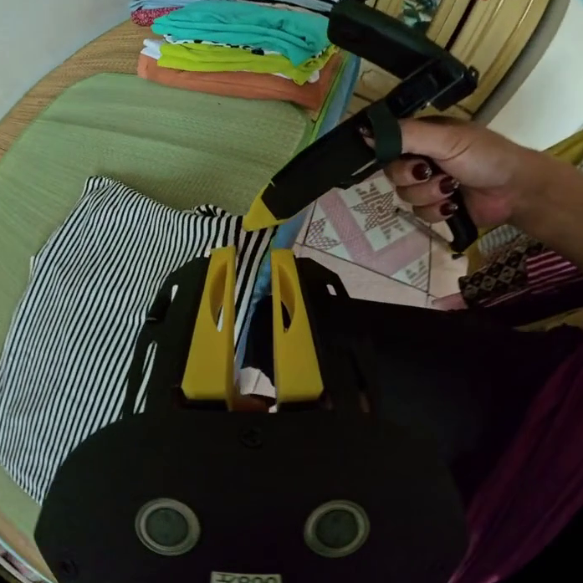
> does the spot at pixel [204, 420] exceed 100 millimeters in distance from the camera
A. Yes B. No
B. No
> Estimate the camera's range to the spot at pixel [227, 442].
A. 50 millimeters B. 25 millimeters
A. 50 millimeters
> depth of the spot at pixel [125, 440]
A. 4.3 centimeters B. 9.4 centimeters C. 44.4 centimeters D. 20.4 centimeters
A. 4.3 centimeters
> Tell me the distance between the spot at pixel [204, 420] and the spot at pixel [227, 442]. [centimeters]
0.8 centimeters
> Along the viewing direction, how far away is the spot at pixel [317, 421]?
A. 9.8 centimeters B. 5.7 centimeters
B. 5.7 centimeters
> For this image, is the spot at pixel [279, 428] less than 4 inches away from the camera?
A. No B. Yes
B. Yes
